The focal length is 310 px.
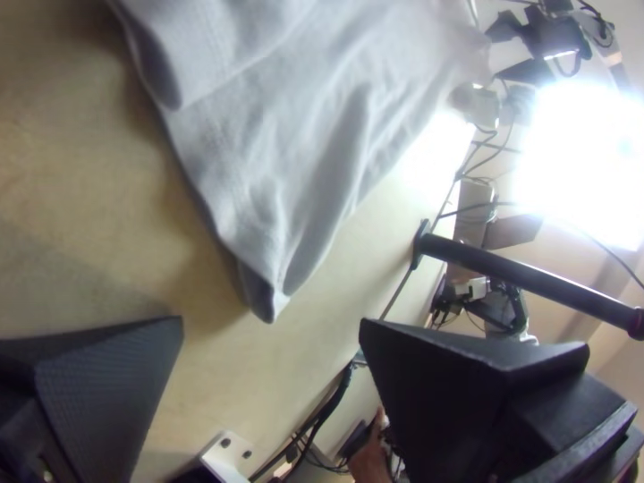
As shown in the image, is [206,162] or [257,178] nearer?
[206,162]

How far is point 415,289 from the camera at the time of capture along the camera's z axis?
43.5 centimetres

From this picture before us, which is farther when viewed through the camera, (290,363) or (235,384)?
(290,363)

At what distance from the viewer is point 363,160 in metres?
0.178

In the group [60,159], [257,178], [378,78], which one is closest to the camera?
[60,159]

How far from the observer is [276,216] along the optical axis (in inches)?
5.25

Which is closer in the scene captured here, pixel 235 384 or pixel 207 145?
pixel 207 145

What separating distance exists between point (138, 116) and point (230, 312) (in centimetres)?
9.2

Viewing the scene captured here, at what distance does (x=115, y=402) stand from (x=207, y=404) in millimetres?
95

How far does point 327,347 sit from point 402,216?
0.465 ft

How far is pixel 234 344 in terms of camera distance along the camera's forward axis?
141 millimetres

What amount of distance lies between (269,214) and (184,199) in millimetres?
41

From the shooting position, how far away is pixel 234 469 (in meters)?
0.169

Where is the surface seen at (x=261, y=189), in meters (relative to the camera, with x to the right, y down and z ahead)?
(-0.025, -0.022, 0.127)

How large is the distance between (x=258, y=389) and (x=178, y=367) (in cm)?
7.1

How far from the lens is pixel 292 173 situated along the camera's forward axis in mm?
141

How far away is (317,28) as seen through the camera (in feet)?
0.416

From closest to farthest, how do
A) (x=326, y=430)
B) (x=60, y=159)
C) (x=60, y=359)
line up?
(x=60, y=359) < (x=60, y=159) < (x=326, y=430)

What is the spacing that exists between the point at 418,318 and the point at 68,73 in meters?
0.592

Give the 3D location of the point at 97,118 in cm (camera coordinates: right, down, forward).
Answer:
(-6.1, -3.6, 6.5)

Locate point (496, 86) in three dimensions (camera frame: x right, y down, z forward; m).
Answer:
(0.354, -0.296, 0.476)

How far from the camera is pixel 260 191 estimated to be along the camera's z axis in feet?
0.415

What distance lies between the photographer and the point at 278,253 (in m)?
0.132
